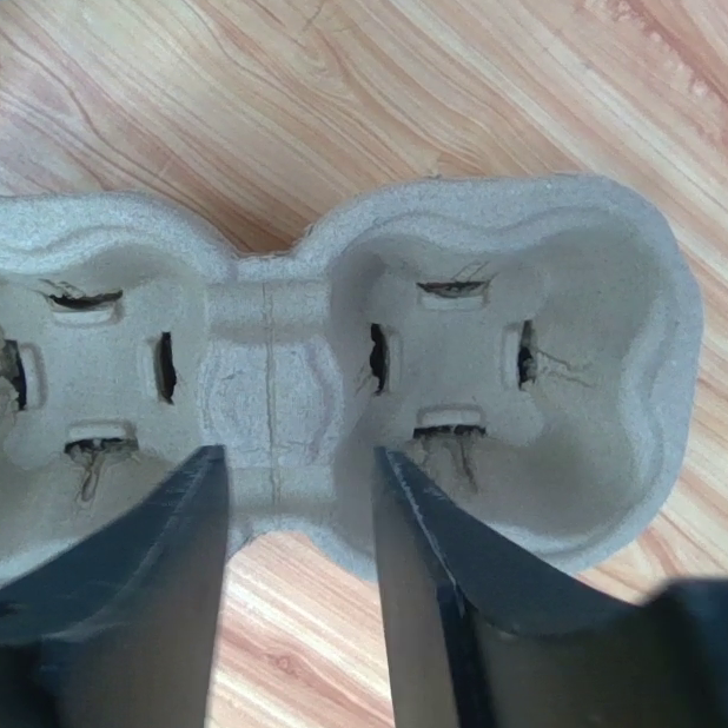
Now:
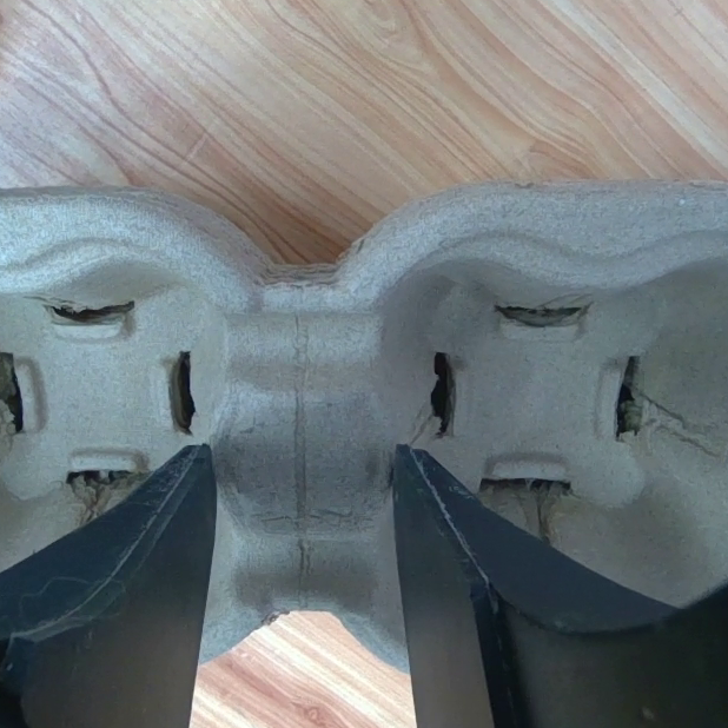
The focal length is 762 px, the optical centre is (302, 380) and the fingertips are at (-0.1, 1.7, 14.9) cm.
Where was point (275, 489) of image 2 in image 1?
[251, 425]
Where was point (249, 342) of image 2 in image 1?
[225, 309]
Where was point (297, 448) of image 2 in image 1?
[269, 390]
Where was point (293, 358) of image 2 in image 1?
[262, 321]
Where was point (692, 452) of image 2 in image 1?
[575, 388]
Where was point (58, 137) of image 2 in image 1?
[48, 161]
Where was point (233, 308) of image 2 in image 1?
[215, 277]
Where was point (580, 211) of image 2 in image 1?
[475, 194]
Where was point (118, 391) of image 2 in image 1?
[109, 369]
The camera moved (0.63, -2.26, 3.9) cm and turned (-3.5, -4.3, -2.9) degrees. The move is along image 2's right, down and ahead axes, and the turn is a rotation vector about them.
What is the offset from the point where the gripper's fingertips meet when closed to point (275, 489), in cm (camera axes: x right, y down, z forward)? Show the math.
Match in image 1: (251, 425)
Lens distortion: small
Without the rotation = (251, 425) rotated by (3.5, 4.3, 2.9) degrees = (307, 377)
Disparity in y = 377 - 489 = -112 px
Pixels from centre = 377 - 380 = -3 px
Depth = (focal length × move down - pixels from centre × move ahead) / disparity = (762 × (-2.26) - (-3) × 3.9) / (-112) = (-1722.12 - (-11.7)) / (-112) = -1710.42 / (-112) = 15.3 cm
Right of the camera = (x - centre x) × depth / focal length = (275 - 302) × 15.3 / 762 = -0.5 cm
Down from the camera = (y - centre y) × depth / focal length = (489 - 380) × 15.3 / 762 = 2.2 cm
Offset = (right, down, depth) - fingertips = (-0.5, 2.2, 15.3) - (-0.1, 1.7, 14.9) = (-0.4, 0.5, 0.4) cm
Between the fingers? yes
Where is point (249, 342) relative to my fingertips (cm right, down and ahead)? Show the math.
Match in image 1: (225, 309)
Lens distortion: small
Without the rotation = (225, 309) rotated by (3.5, 4.3, 2.9) degrees = (287, 260)
Disparity in y = 260 - 342 = -82 px
Pixels from centre = 260 - 380 = -120 px
Depth = (focal length × move down - pixels from centre × move ahead) / disparity = (762 × (-2.26) - (-120) × 3.9) / (-82) = (-1722.12 - (-468)) / (-82) = -1254.12 / (-82) = 15.3 cm
Right of the camera = (x - centre x) × depth / focal length = (249 - 302) × 15.3 / 762 = -1.1 cm
Down from the camera = (y - centre y) × depth / focal length = (342 - 380) × 15.3 / 762 = -0.8 cm
Offset = (right, down, depth) - fingertips = (-1.1, -0.8, 15.3) - (-0.1, 1.7, 14.9) = (-1.0, -2.5, 0.4) cm
Between the fingers? no
